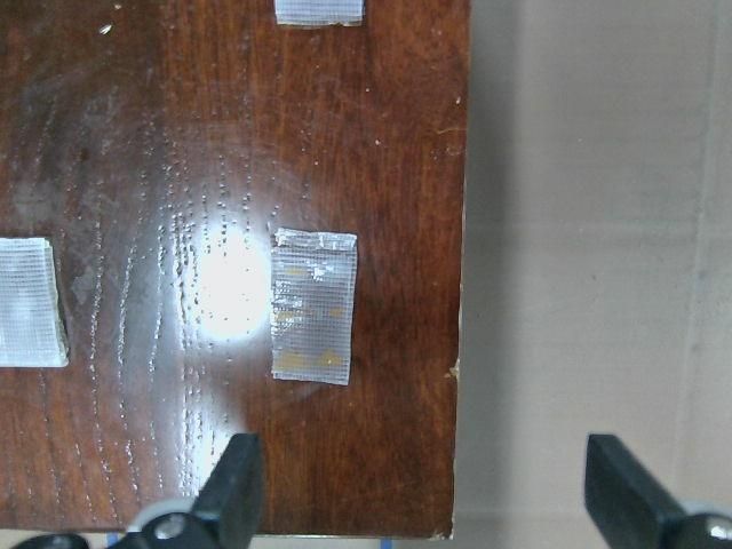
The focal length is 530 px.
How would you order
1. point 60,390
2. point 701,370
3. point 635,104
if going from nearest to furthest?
point 60,390, point 635,104, point 701,370

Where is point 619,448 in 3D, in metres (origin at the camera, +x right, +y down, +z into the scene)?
(0.064, 0.044, 0.136)

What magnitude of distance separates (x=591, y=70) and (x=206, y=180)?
0.307 metres

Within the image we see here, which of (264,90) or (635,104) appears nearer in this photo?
(264,90)

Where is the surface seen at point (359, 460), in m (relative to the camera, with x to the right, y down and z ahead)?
(-0.004, 0.075, 0.215)

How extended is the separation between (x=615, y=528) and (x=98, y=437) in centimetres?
19.1

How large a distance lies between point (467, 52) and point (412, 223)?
2.50 inches

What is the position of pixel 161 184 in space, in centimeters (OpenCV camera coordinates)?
(-7.8, -3.4, 19.9)

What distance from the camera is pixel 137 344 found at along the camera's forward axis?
0.209m

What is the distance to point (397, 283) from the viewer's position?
7.97 inches

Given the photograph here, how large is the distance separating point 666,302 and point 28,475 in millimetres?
419

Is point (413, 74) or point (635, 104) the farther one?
point (635, 104)

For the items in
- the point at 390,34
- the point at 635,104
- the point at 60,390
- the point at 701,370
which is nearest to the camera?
the point at 390,34

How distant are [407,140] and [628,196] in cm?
26.8

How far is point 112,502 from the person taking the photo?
221 millimetres

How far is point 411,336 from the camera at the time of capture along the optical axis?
0.206 metres

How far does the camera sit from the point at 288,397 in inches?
8.32

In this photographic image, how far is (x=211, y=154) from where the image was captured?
19.7 centimetres

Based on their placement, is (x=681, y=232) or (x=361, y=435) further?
(x=681, y=232)

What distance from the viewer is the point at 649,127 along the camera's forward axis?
0.385m

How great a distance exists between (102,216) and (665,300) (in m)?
0.389

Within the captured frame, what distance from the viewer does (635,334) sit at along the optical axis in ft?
1.347

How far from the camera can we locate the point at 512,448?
42.7 cm
